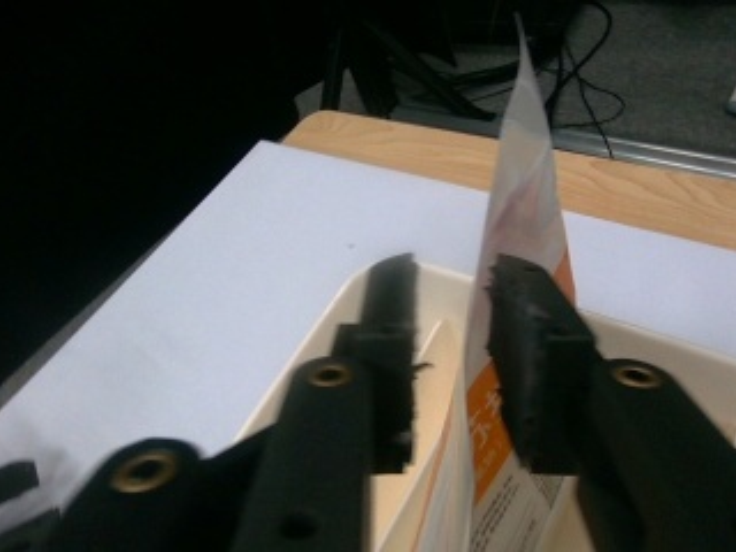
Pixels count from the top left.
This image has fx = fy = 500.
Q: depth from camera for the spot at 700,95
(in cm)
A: ~130.9 centimetres.
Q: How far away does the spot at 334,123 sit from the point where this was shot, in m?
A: ~0.535 metres.
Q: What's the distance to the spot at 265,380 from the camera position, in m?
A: ~0.343 metres.
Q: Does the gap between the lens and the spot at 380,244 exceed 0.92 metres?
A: No.
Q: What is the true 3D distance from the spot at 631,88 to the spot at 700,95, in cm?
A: ~18.4 centimetres.
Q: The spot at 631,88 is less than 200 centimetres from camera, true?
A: Yes.
